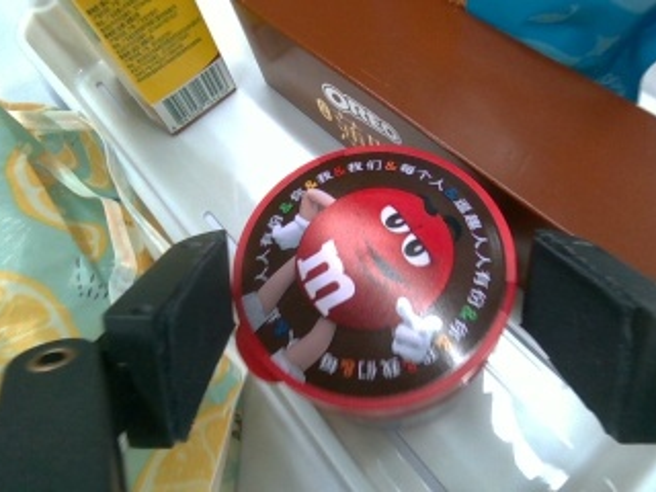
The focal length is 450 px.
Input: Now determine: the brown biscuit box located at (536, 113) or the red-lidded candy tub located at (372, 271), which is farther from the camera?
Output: The brown biscuit box.
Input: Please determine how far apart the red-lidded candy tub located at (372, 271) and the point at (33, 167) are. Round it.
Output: ~13 cm.
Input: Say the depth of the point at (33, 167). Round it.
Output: ~15 cm.
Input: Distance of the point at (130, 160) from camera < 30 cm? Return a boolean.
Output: True
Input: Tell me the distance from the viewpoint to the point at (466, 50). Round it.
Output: ~15 cm.
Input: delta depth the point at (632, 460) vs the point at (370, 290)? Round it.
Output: ~4 cm.
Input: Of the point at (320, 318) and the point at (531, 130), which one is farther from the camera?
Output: The point at (531, 130).
